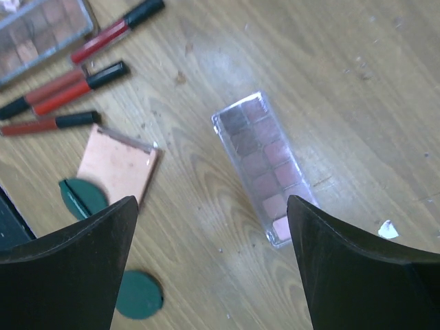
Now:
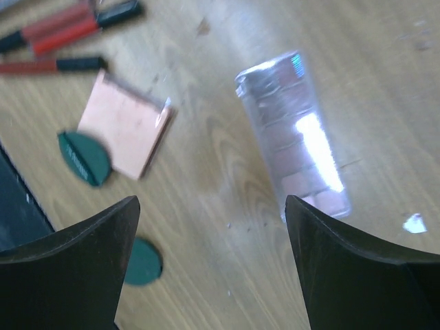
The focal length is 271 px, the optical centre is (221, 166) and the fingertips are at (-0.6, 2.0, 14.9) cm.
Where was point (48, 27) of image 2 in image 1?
[47, 92]
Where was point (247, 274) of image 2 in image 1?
[243, 296]
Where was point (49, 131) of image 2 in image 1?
[51, 181]
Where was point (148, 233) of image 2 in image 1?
[147, 265]
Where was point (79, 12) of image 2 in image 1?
[73, 76]
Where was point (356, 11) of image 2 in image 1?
[305, 53]
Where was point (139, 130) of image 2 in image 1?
[131, 171]
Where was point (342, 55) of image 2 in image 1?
[299, 90]
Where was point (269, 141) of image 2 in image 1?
[246, 170]
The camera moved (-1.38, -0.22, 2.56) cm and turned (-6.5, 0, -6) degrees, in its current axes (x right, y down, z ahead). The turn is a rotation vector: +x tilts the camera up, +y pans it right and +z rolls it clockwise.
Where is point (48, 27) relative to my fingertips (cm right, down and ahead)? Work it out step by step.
Match in image 1: (47, 92)
Lens distortion: small
Corrected for the turn = (47, 92) rotated by (6.5, 0, 6) degrees = (50, 39)
Disparity in y = 39 - 27 = 12 px
Pixels from centre = 39 - 166 = -127 px
Depth = (focal length · move down - pixels from centre · move ahead) / disparity = (271 · (-0.22) - (-127) · 2.56) / 12 = (-59.62 - (-325.12)) / 12 = 265.5 / 12 = 22.1 cm
Right of the camera ≈ -14.4 cm
Down from the camera ≈ -11.5 cm
Offset = (right, down, depth) - fingertips = (-14.4, -11.5, 22.1) - (-0.6, 2.0, 14.9) = (-13.8, -13.5, 7.2) cm
If I closed now, would that point be between the fingertips? no
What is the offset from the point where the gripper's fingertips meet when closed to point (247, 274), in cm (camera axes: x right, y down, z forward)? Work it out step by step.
Match in image 1: (243, 296)
Lens distortion: small
Corrected for the turn = (243, 296) rotated by (6.5, 0, 6) degrees = (230, 262)
Disparity in x = 230 - 247 = -17 px
Pixels from centre = 230 - 221 = 9 px
Depth = (focal length · move right - pixels from centre · move ahead) / disparity = (271 · (-1.38) - 9 · 2.56) / (-17) = (-373.98 - 23.04) / (-17) = -397.02 / (-17) = 23.4 cm
Right of the camera = (x - centre x) · depth / focal length = (247 - 221) · 23.4 / 271 = 2.2 cm
Down from the camera = (y - centre y) · depth / focal length = (274 - 166) · 23.4 / 271 = 9.3 cm
Offset = (right, down, depth) - fingertips = (2.2, 9.3, 23.4) - (-0.6, 2.0, 14.9) = (2.8, 7.3, 8.5) cm
If I closed now, would that point be between the fingertips? no
